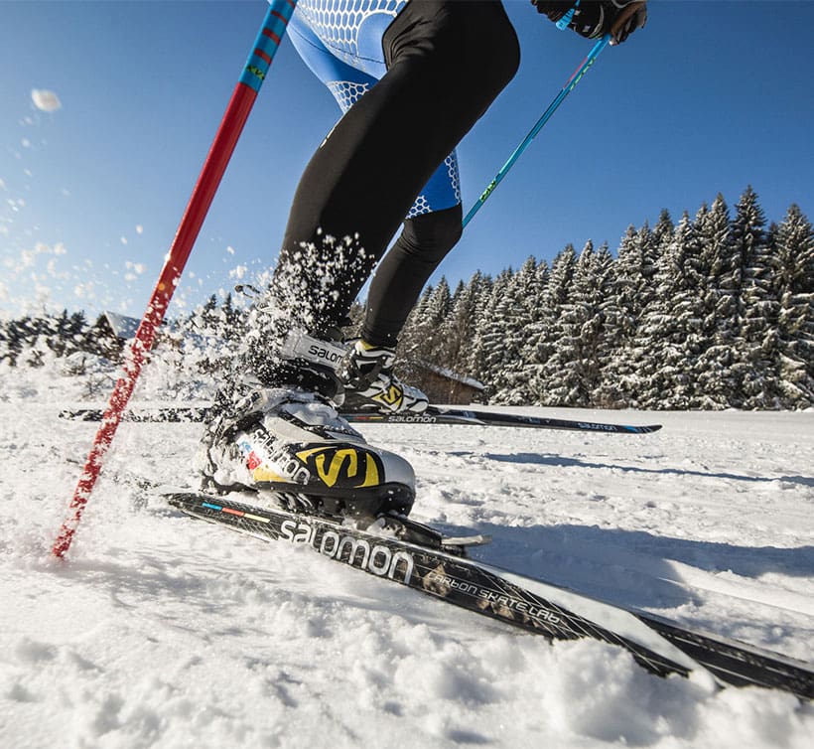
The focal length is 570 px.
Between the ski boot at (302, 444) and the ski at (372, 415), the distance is 1.08 metres.
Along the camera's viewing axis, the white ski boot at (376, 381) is 1.32 metres out.
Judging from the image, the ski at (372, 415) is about 1.97 metres long.
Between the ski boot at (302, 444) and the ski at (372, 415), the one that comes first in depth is the ski boot.
